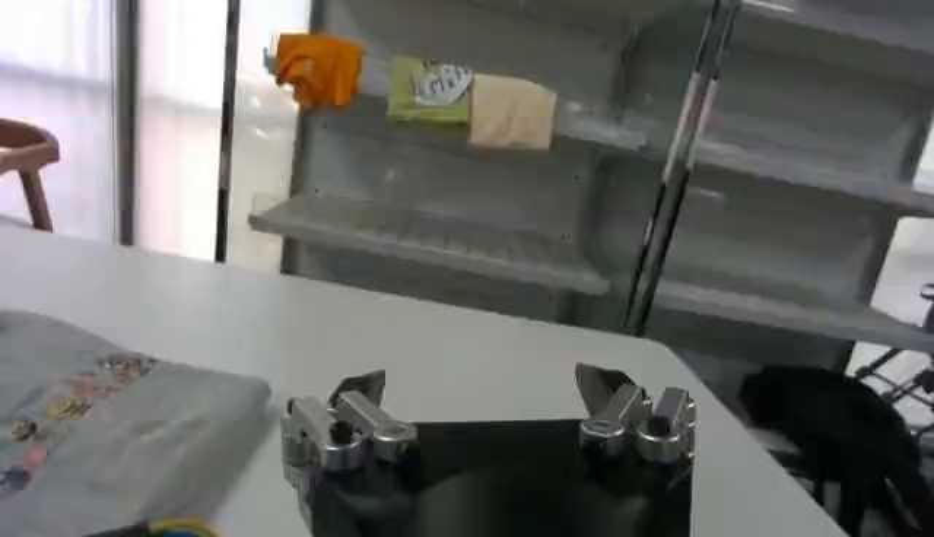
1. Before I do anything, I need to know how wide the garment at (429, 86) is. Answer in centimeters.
Just about 17.9 cm.
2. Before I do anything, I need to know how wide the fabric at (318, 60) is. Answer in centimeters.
Just about 19.0 cm.
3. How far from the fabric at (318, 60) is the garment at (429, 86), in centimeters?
I get 25.0 cm.
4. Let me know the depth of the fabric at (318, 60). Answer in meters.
The camera is 1.067 m from the fabric at (318, 60).
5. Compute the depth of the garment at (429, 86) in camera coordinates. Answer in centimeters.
It's about 109.7 cm away.
